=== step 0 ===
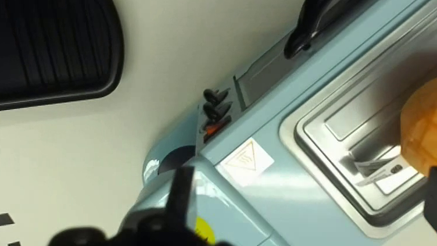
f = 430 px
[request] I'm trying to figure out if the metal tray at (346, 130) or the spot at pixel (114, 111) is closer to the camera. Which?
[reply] metal tray at (346, 130)
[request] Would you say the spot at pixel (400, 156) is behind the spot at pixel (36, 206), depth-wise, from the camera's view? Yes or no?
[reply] no
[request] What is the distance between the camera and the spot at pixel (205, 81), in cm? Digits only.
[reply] 53.9
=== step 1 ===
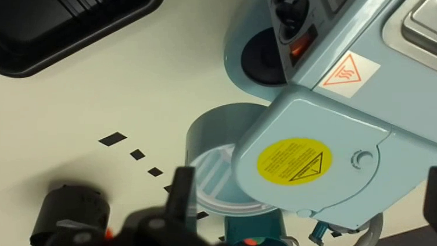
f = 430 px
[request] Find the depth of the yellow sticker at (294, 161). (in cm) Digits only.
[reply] 36.4
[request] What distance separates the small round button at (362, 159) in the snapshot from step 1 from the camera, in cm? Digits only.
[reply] 36.0
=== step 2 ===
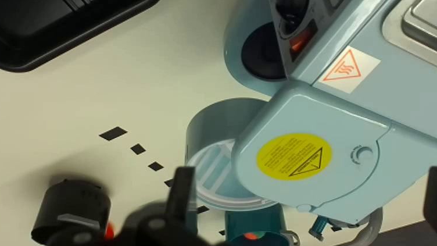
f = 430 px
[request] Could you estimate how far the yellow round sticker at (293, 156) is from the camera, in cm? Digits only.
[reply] 36.5
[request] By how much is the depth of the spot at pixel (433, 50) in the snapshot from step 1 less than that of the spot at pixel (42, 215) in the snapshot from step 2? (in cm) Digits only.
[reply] 36.2
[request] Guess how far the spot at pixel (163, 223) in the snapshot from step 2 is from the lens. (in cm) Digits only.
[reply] 11.6
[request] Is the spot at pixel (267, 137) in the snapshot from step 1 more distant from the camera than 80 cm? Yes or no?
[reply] no
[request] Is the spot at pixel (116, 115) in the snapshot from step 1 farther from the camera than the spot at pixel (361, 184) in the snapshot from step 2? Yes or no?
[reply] yes
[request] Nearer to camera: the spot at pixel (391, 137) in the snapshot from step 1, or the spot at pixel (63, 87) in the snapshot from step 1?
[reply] spot at pixel (391, 137) in the snapshot from step 1
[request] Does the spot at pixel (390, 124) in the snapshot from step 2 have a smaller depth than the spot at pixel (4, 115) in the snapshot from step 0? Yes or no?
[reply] yes
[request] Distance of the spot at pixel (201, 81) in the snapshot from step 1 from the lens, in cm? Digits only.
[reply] 56.4
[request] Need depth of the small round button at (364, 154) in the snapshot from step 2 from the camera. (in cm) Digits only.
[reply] 36.2
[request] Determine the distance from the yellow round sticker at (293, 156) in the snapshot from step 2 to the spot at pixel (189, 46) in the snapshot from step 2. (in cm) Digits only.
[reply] 23.0
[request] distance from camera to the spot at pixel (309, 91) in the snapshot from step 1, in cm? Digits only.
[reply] 31.6
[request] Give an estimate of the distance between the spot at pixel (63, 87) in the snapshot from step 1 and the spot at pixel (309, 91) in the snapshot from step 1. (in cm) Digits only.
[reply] 36.7
